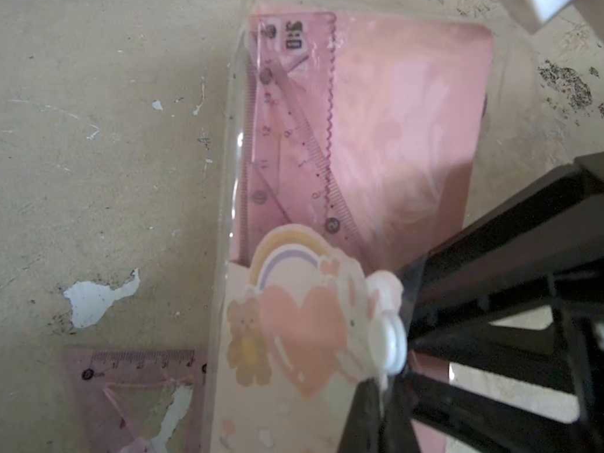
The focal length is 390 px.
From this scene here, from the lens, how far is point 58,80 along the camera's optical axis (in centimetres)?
25.5

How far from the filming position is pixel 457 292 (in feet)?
0.29

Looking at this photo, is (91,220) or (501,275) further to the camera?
(91,220)

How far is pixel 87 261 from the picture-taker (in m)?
0.21

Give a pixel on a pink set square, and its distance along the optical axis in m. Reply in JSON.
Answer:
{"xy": [135, 406], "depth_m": 0.193}

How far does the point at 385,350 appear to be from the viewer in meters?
0.09

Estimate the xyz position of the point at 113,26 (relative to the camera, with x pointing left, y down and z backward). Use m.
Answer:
(0.120, -0.125, -0.278)

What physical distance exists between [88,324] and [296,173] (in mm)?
140

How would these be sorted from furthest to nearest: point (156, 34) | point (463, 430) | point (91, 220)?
point (156, 34) → point (91, 220) → point (463, 430)

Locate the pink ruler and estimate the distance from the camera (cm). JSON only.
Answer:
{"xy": [297, 132], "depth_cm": 11.2}

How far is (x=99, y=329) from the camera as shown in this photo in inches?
8.02

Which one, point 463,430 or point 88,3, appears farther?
point 88,3

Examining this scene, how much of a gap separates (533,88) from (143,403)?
1.136 ft

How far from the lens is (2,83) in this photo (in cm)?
25.1

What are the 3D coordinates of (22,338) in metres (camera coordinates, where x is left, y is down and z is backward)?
(0.115, 0.043, -0.200)

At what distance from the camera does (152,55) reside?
0.888ft

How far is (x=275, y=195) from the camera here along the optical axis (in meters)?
0.12

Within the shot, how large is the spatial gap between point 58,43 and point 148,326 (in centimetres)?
17.9

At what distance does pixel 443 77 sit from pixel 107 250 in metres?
0.18
